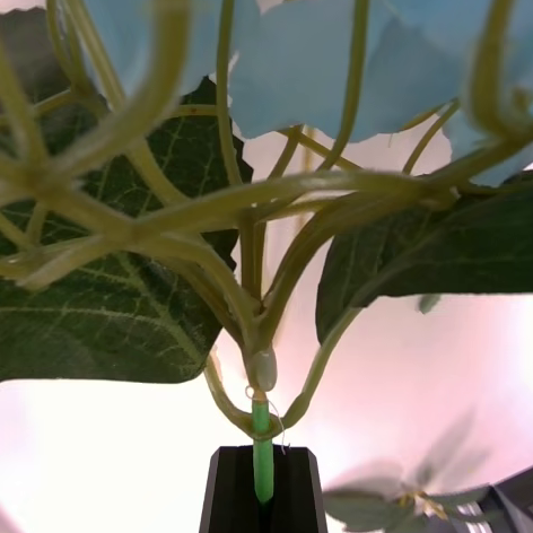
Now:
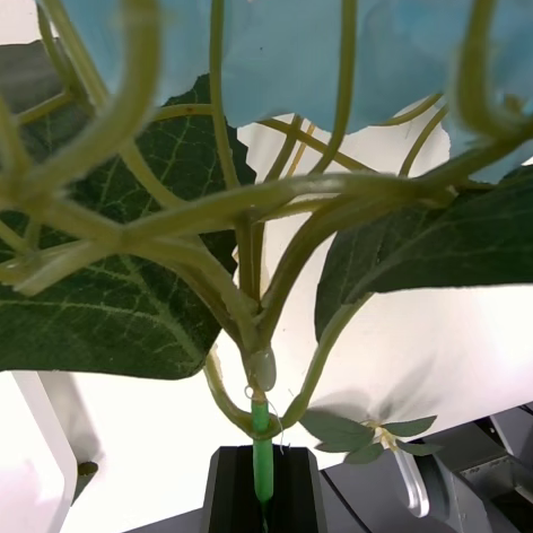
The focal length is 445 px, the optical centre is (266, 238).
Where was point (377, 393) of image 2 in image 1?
[410, 459]
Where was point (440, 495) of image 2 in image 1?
[509, 532]
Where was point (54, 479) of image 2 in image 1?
out of view
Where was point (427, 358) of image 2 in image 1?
[466, 408]
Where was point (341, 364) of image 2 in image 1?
[357, 435]
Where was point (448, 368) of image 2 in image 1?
[496, 414]
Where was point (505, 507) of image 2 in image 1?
out of view
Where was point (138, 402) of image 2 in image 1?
[102, 526]
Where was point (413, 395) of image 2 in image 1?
[457, 452]
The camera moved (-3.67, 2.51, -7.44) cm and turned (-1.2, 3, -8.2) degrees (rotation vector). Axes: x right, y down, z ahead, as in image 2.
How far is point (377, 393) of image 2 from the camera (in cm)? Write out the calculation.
Same point in image 1: (410, 459)
Lens distortion: small
Without the rotation = (410, 459) rotated by (1.2, -3, 8.2) degrees = (352, 461)
Parallax in y = 461 - 393 = 68 px
Pixels from centre = 461 - 238 = 223 px
Depth = (focal length * move down - pixels from centre * move ahead) / parallax = (445 * 2.51 - 223 * (-7.44)) / 68 = (1116.95 - (-1659.12)) / 68 = 2776.07 / 68 = 40.8 cm
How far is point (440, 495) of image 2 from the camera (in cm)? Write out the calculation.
Same point in image 1: (509, 532)
Lens distortion: too large to triangulate
Estimated depth: about 70.4 cm
